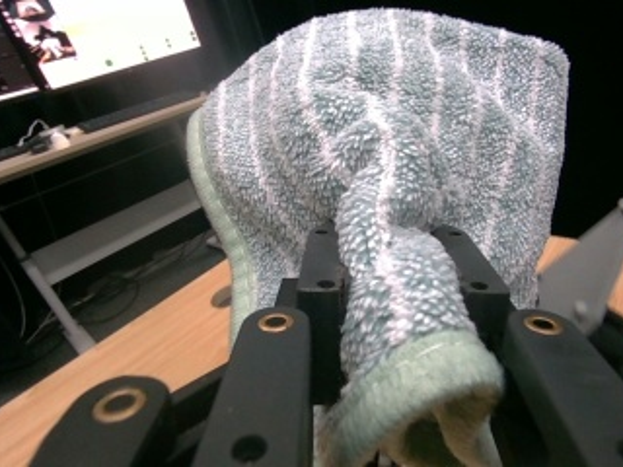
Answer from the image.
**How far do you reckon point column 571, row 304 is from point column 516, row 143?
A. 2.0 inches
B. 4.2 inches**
B

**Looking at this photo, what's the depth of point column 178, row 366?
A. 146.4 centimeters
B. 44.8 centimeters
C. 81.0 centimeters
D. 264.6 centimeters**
B

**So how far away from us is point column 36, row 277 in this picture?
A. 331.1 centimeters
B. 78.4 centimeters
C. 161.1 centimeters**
C

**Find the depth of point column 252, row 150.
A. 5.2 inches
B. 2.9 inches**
A

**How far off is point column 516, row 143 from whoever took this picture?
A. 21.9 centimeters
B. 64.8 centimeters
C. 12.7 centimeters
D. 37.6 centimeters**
C

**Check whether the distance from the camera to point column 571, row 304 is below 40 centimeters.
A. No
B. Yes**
B

